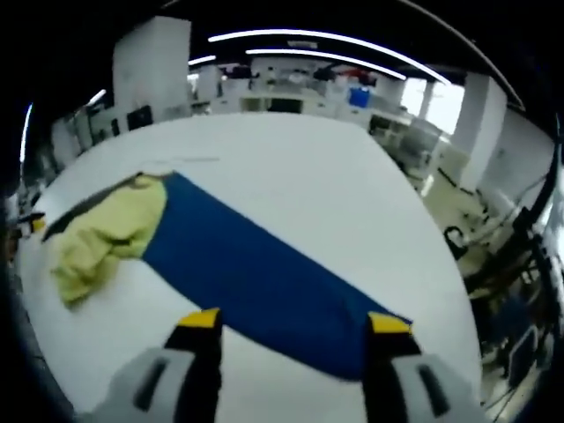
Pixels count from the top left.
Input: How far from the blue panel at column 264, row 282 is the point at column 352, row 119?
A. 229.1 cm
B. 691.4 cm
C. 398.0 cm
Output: A
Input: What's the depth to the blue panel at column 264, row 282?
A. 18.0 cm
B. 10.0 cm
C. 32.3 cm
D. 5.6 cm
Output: A
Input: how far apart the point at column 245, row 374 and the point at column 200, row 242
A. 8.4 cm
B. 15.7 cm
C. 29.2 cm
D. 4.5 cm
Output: B
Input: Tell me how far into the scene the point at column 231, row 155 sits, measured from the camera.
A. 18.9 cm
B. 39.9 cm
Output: B
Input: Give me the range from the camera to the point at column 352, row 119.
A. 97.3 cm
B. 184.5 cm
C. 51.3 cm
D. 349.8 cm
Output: B
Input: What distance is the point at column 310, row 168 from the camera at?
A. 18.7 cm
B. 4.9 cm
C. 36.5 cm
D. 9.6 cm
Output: C
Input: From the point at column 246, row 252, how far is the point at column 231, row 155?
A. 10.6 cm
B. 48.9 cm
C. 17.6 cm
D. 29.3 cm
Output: D
